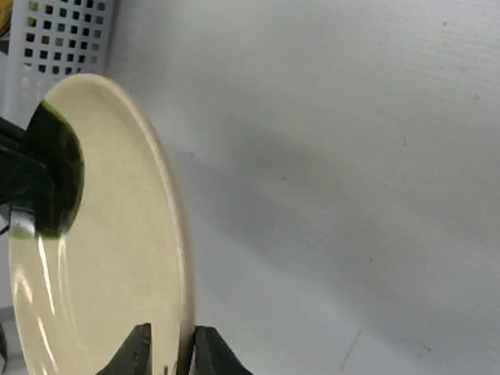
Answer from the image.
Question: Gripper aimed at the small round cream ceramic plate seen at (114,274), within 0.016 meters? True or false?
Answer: False

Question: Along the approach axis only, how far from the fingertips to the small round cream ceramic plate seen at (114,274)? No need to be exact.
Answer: ~5 centimeters

